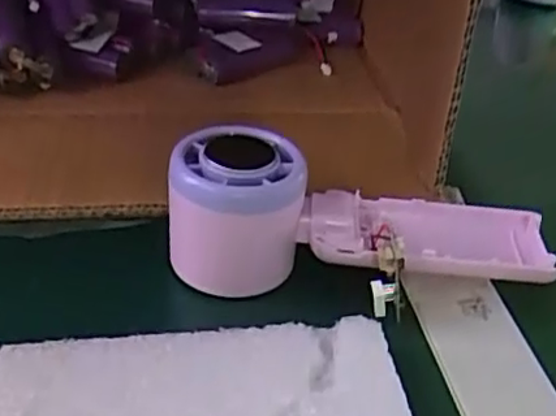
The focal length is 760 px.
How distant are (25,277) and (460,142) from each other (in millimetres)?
611

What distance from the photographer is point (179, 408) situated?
0.254 metres

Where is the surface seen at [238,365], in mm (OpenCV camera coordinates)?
(-14, 57, 273)

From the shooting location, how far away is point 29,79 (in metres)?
0.445

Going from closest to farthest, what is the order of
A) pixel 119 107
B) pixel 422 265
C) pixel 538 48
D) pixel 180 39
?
pixel 422 265 < pixel 119 107 < pixel 180 39 < pixel 538 48

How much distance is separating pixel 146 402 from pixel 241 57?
302 millimetres

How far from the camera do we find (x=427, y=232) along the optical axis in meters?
0.351

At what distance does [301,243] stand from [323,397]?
3.24 inches

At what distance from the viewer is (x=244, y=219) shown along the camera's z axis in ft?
0.973

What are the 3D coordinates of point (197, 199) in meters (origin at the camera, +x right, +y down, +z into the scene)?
(-0.032, -0.003, 0.300)

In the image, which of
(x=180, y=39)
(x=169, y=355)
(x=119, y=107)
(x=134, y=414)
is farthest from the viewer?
(x=180, y=39)

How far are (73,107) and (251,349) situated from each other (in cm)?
22.9

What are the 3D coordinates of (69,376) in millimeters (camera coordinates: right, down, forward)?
(-73, 59, 268)

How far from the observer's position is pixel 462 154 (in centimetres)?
88.6

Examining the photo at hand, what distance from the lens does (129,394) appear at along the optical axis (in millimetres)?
260

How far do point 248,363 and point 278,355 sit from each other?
11mm

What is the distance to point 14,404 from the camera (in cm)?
25.2

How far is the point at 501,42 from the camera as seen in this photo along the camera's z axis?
0.775m

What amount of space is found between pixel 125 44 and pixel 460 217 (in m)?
0.252

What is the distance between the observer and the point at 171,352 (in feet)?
0.915

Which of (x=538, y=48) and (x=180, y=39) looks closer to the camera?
(x=180, y=39)

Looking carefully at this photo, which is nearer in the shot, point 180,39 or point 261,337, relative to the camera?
point 261,337

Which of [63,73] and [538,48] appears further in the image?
[538,48]
